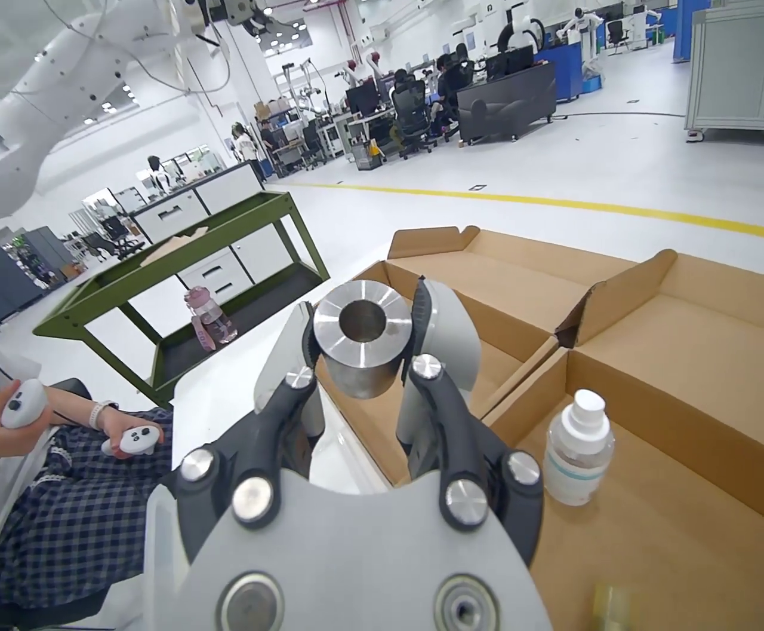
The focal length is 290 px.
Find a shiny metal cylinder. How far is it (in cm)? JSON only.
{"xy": [356, 364], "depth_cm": 10.1}
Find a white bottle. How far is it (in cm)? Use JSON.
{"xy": [579, 437], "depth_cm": 16.4}
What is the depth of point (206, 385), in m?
0.542
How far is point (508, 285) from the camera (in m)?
0.396
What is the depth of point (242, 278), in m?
1.785
